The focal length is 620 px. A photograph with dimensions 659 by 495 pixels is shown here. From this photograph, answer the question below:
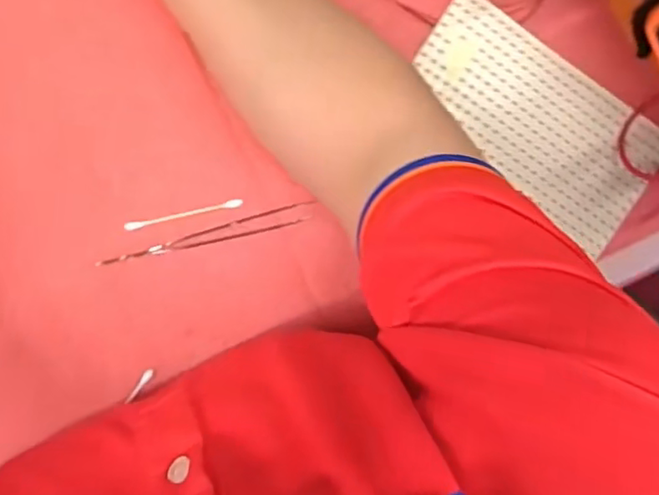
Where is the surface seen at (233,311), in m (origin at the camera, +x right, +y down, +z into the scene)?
(-0.061, 0.040, 0.390)

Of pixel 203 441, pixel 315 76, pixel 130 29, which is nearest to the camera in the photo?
pixel 203 441

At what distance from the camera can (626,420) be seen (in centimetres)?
18.5

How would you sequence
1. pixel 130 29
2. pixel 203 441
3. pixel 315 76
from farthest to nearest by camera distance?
pixel 130 29
pixel 315 76
pixel 203 441

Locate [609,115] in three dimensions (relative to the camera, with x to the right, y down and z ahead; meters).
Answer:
(0.177, -0.083, 0.401)

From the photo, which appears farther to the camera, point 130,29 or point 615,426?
point 130,29

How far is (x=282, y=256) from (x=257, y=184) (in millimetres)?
47

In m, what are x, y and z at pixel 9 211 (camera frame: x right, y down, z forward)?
(-0.193, -0.021, 0.369)

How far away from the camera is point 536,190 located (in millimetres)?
400

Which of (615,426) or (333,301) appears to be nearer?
(615,426)

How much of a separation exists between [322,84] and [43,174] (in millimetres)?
182

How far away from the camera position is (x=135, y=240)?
0.374m

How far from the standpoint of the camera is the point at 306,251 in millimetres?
388

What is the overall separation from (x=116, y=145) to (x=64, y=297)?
0.319 feet

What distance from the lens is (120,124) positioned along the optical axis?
1.224 feet

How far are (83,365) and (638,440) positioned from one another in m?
0.310

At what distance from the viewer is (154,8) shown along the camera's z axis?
1.191 ft

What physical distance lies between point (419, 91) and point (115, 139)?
183 mm

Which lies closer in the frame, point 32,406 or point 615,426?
point 615,426

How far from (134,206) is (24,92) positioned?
0.308 ft

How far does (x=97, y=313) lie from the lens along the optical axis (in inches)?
14.72

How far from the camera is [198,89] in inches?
14.73

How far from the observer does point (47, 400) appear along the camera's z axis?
1.230 feet
